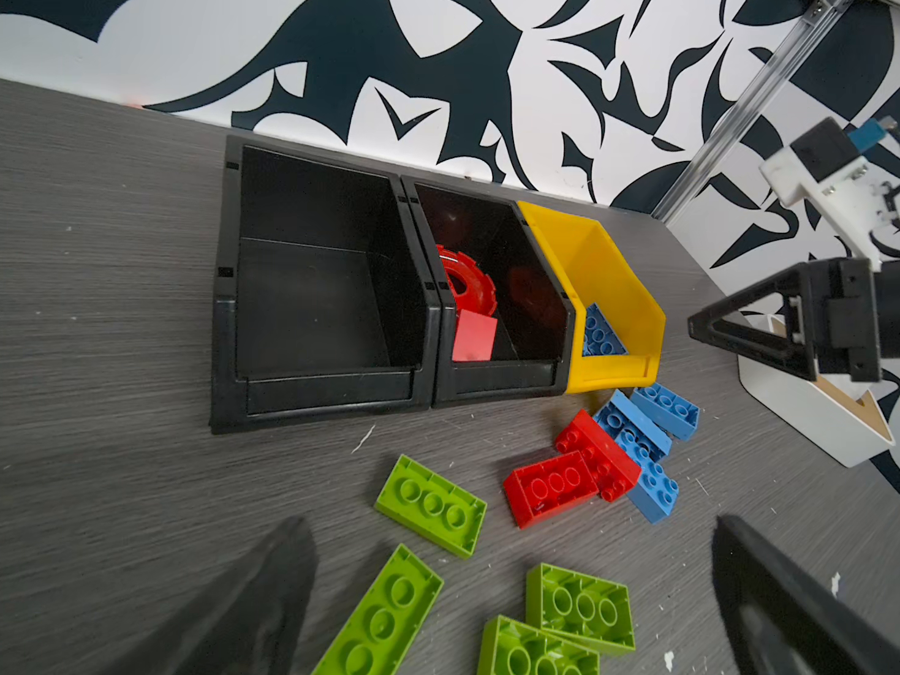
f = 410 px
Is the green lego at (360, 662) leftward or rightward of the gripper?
left
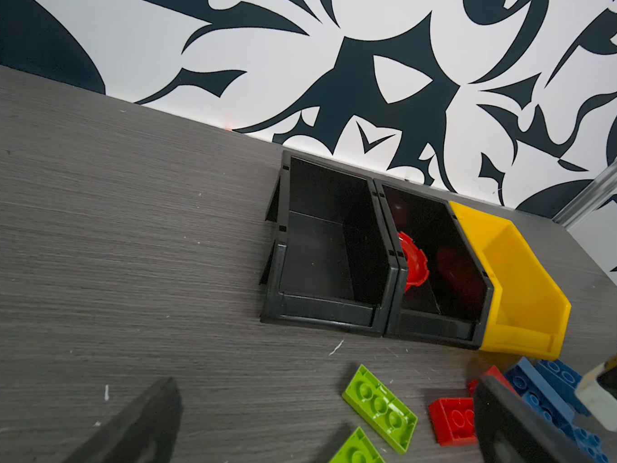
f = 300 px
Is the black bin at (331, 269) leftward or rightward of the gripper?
right
